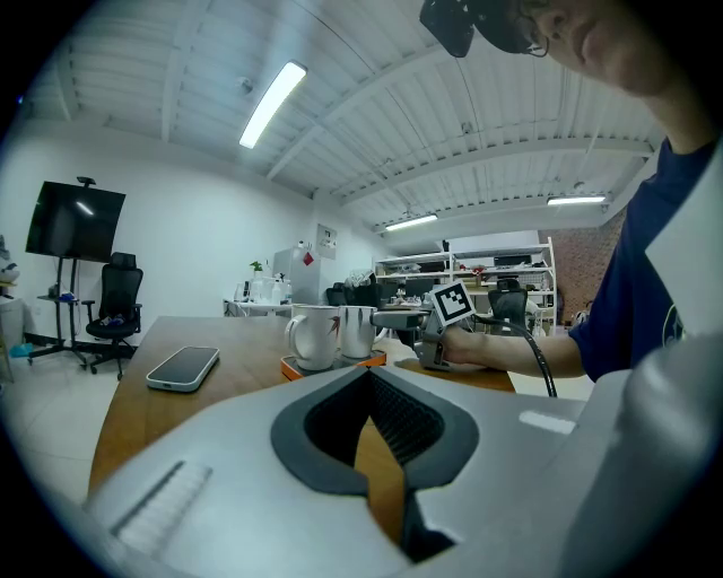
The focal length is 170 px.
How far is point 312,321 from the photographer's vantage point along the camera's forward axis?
24.1cm

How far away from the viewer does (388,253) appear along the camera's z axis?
16.424ft

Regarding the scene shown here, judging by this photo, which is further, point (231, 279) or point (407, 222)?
point (407, 222)

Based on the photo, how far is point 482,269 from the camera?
3208 mm

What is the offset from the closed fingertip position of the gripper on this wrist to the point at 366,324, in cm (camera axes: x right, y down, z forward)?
(-0.2, 1.8, 19.1)

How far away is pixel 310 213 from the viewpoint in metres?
3.062

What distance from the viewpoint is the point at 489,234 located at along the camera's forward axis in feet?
11.877

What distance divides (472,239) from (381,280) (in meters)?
2.687

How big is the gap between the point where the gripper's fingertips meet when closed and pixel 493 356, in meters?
0.273

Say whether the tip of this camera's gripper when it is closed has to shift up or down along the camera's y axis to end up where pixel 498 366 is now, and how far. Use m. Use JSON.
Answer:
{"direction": "down", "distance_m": 0.097}

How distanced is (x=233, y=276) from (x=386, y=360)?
250.1 cm

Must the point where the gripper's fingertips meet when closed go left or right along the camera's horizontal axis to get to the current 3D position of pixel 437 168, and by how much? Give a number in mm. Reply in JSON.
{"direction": "right", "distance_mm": 1116}

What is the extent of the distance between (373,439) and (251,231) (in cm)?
283.4

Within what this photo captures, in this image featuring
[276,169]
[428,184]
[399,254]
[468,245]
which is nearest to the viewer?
[276,169]

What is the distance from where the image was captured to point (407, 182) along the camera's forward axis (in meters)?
2.527

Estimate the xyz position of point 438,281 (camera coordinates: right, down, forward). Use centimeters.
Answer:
(200.5, -8.9, 432.5)

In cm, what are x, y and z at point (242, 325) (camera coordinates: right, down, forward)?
(-47.5, 16.0, 57.9)

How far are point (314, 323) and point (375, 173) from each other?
2919mm

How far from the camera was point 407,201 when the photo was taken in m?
3.346

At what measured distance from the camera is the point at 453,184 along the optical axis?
2.664 m

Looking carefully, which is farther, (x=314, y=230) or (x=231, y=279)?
(x=314, y=230)

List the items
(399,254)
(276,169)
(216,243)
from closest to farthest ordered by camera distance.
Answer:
1. (216,243)
2. (276,169)
3. (399,254)

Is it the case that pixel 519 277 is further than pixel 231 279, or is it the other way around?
pixel 519 277

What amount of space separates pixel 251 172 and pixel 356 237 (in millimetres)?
2511

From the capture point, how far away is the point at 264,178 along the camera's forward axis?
2341mm

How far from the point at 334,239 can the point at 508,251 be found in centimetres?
405.0

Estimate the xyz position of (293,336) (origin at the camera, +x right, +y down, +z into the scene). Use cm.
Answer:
(-10.1, 7.5, 23.0)
